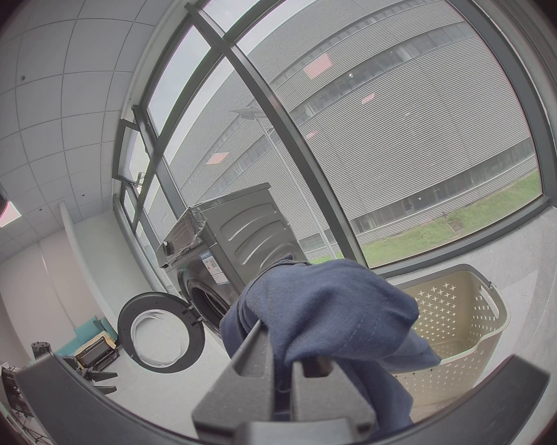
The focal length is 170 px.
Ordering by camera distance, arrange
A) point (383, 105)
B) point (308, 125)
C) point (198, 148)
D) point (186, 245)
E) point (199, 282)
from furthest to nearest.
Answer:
point (198, 148) → point (308, 125) → point (383, 105) → point (199, 282) → point (186, 245)

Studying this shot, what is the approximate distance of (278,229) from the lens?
679 millimetres

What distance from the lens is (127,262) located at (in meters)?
3.06

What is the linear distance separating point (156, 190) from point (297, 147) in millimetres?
2219

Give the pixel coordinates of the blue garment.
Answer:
[329, 312]

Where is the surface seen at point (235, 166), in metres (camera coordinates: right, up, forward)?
(-0.327, 0.435, 1.228)

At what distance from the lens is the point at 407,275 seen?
2.683 feet

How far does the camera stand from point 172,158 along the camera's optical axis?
5.361ft

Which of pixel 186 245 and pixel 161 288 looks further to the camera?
pixel 161 288

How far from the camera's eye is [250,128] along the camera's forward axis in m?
1.05

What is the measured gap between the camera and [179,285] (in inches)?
28.17

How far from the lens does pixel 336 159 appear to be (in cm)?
91.5

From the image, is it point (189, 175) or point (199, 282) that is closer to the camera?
point (199, 282)

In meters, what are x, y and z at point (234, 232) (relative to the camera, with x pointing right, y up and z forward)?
(-0.136, -0.032, 0.508)

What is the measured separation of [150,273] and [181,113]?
3.63 meters

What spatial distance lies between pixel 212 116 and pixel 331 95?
93.3 cm

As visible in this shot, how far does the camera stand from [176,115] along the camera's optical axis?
4.340 ft

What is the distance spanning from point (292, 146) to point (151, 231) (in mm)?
3029
